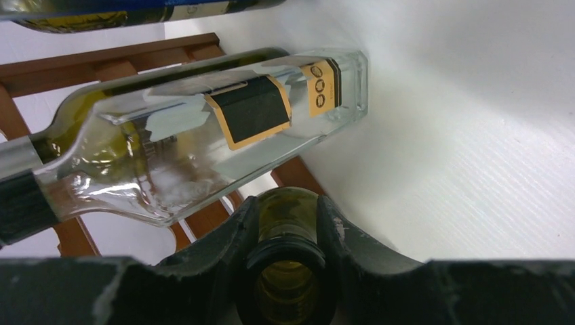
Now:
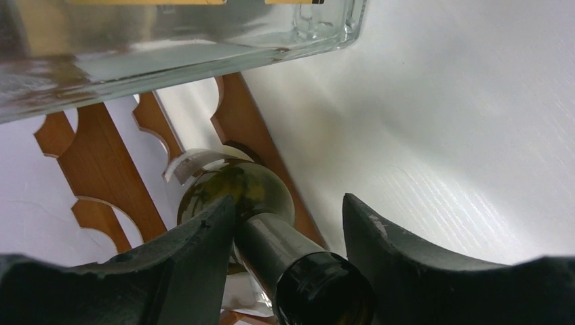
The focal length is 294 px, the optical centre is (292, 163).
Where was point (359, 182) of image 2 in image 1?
[388, 206]
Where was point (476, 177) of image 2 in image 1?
[464, 191]
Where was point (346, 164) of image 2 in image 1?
[376, 194]
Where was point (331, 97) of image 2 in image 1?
[356, 149]
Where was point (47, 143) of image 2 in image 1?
hidden
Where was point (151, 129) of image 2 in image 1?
hidden
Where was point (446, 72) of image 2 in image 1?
[427, 127]
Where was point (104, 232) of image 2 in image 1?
hidden
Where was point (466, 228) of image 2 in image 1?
[468, 227]
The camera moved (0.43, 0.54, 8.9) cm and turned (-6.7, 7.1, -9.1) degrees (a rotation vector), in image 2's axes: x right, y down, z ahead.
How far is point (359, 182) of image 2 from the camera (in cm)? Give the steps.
Match in image 1: (388, 206)
Lens distortion: small
With the camera's turn undone = (388, 206) rotated by (6.7, -7.1, 9.1) degrees = (343, 182)
Parallax in x = 343 − 359 = -16 px
Pixels from centre = 343 − 292 = 51 px
Depth = (focal length × move right − pixels from centre × move ahead) ÷ parallax = (294 × 0.43 − 51 × 8.9) ÷ (-16) = (126.42 − 453.9) ÷ (-16) = -327.48 ÷ (-16) = 20.5 cm
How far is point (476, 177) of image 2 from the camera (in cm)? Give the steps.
Match in image 1: (464, 191)
Lens distortion: small
With the camera's turn undone = (464, 191) rotated by (6.7, -7.1, 9.1) degrees = (414, 178)
Parallax in x = 414 − 476 = -62 px
Pixels from centre = 414 − 292 = 122 px
Depth = (focal length × move right − pixels from centre × move ahead) ÷ parallax = (294 × 0.43 − 122 × 8.9) ÷ (-62) = (126.42 − 1085.8) ÷ (-62) = -959.38 ÷ (-62) = 15.5 cm
